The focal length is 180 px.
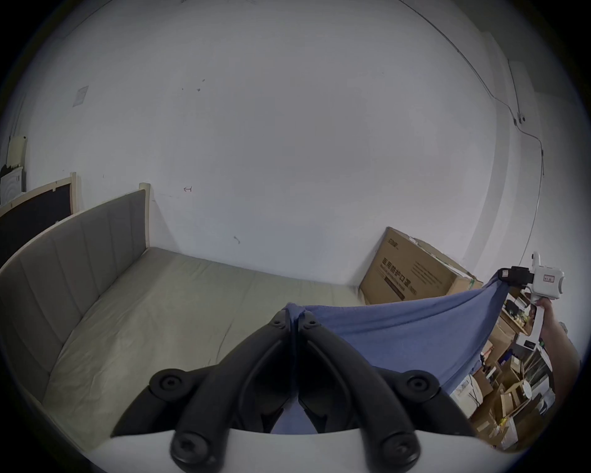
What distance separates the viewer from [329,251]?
1.110 m

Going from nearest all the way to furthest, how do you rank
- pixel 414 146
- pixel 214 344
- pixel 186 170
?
pixel 214 344 < pixel 186 170 < pixel 414 146

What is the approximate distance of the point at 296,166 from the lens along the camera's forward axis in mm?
881

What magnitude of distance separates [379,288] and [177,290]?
116.9cm

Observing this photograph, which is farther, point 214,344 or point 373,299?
point 373,299

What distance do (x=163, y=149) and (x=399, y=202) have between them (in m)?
1.488

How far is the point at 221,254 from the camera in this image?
39.34 inches

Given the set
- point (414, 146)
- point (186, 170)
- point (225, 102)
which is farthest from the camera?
point (414, 146)

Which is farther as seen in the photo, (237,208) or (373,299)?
(373,299)

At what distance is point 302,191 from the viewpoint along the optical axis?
93.7 centimetres

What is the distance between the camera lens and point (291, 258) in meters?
1.083

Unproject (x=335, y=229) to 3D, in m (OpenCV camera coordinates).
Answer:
(0.241, -0.045, 1.055)

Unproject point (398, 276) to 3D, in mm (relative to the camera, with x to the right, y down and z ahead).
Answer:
(612, 237, 919)

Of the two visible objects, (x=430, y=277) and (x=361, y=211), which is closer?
(x=430, y=277)

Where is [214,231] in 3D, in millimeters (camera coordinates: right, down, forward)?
(-461, -30, 939)

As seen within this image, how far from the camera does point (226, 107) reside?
69.4 cm

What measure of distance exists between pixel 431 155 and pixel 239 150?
50.89 inches

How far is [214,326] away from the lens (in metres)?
0.589

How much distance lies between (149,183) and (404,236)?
5.204 ft

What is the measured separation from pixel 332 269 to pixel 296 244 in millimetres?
324

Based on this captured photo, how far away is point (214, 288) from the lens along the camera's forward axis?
783 mm

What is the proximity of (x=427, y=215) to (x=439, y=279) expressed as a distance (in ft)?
2.339

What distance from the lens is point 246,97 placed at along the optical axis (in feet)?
2.270
